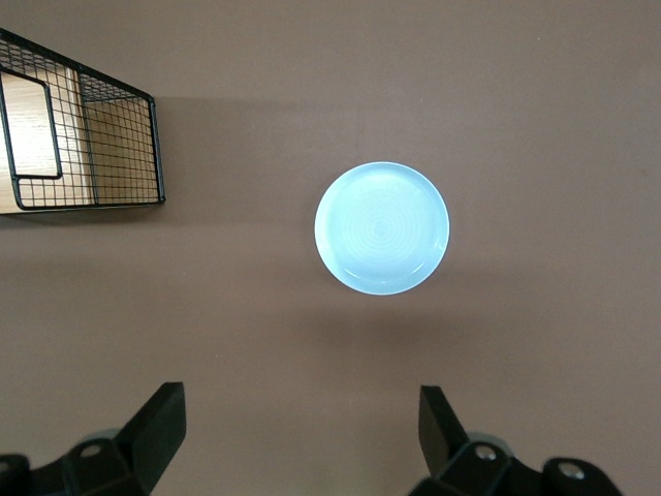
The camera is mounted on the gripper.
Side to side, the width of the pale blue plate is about 184 millimeters.
